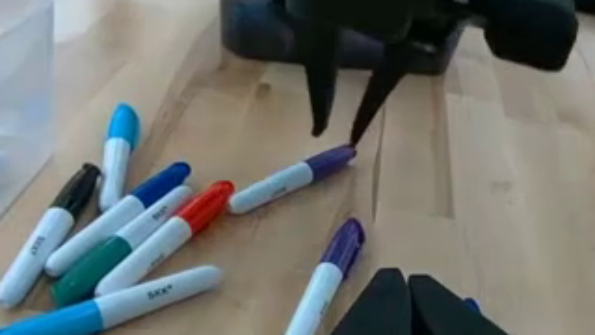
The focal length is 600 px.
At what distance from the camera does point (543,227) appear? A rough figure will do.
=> Approx. 27 centimeters
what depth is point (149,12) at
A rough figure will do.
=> Approx. 43 centimeters
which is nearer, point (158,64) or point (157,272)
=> Point (157,272)
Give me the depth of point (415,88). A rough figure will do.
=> Approx. 36 centimeters
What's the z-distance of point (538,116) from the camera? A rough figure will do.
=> Approx. 35 centimeters
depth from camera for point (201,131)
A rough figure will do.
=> Approx. 31 centimeters
